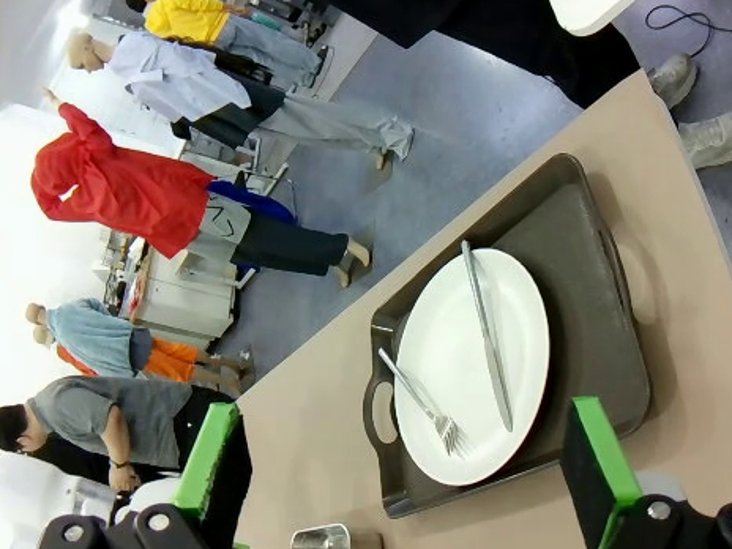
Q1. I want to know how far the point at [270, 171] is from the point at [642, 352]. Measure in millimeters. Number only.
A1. 4282

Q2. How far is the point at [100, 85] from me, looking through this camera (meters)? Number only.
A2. 4.728

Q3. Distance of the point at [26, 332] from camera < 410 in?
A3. yes

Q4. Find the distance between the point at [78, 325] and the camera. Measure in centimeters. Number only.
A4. 345.8

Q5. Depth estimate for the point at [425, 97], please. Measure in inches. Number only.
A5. 104.5

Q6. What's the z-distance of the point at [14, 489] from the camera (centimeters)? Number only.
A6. 57.5

